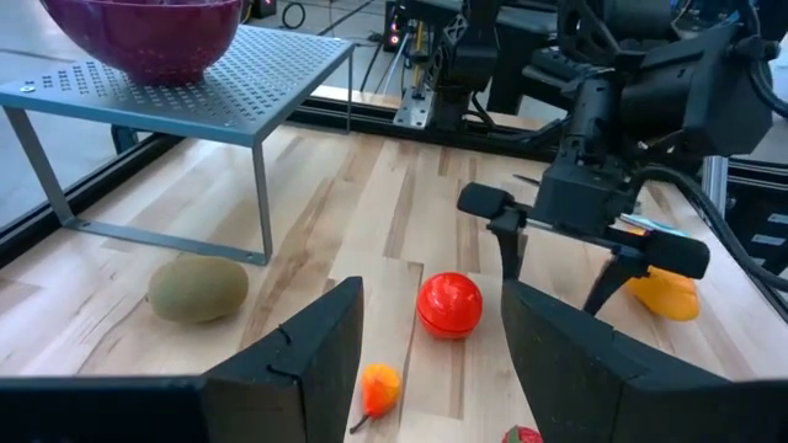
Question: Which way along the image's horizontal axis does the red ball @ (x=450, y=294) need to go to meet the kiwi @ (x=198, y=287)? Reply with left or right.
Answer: left

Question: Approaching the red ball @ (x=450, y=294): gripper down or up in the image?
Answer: down

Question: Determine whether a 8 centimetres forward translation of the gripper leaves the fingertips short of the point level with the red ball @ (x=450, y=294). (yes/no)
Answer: yes

